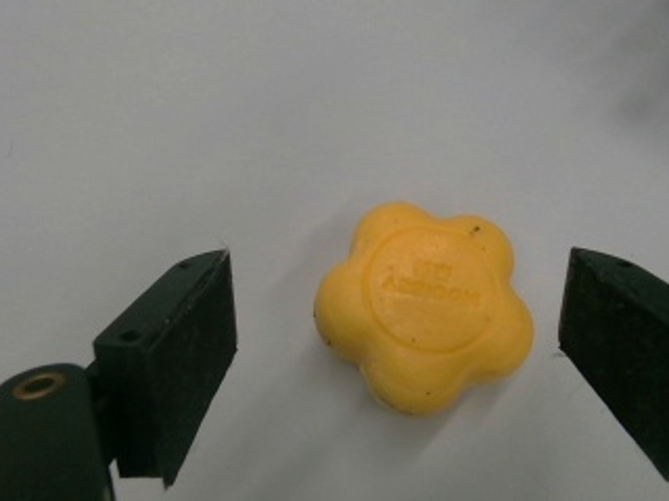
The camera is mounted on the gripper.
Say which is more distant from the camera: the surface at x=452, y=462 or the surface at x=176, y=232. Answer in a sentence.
The more distant is the surface at x=176, y=232.

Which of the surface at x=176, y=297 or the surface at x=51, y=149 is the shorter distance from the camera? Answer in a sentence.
Pretty sure it's the surface at x=176, y=297.

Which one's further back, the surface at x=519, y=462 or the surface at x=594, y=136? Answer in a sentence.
My answer is the surface at x=594, y=136.

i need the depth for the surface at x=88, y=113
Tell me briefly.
Roughly 20 centimeters from the viewpoint.

